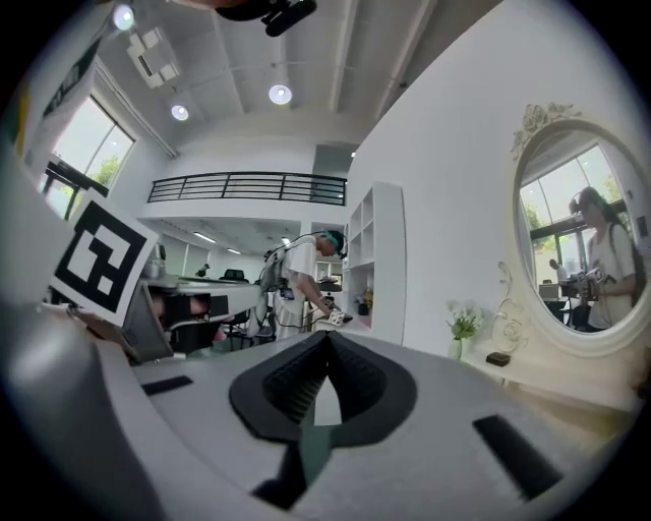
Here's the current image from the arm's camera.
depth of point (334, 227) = 352.7 cm
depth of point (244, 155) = 353.8 cm
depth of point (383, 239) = 106.4 cm
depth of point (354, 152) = 419.5 cm
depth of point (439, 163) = 69.3 cm
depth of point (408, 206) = 105.5 cm
